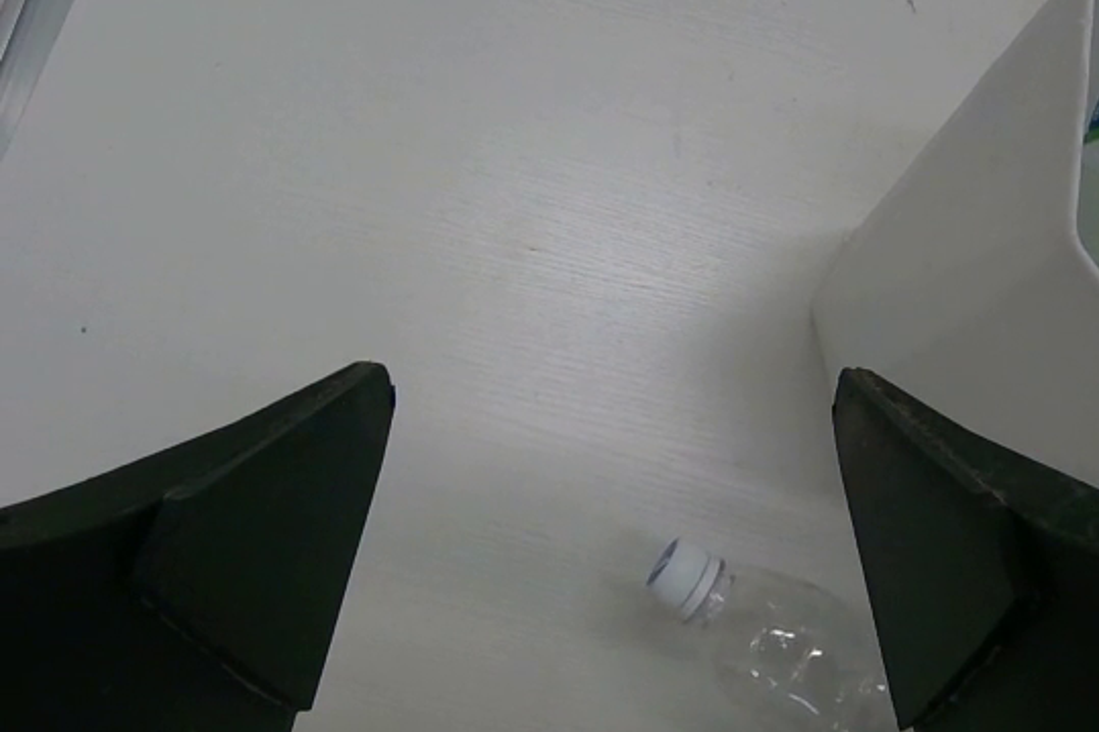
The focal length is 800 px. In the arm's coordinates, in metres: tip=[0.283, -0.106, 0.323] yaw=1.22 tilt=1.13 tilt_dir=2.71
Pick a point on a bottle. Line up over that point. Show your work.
Bottle: pixel (796, 657)
Spot straight below the gripper: (541, 451)
Offset right in the image ≈ 0.144 m
Offset up in the image ≈ -0.111 m
Image right, in the arm's axes = (cos(yaw), sin(yaw)) = (cos(1.22), sin(1.22)) = (0.344, 0.939)
Image up, in the arm's axes = (-sin(yaw), cos(yaw)) = (-0.939, 0.344)
Move = offset right × image right + offset up × image up = 0.144 × (0.344, 0.939) + (-0.111) × (-0.939, 0.344) = (0.154, 0.097) m
Goal = tip + move = (0.283, -0.106) + (0.154, 0.097) = (0.437, -0.009) m
Length of the move = √(0.154² + 0.097²) = 0.182 m
Lined up to begin with (within 0.02 m)? 0.182 ≥ 0.02, so no
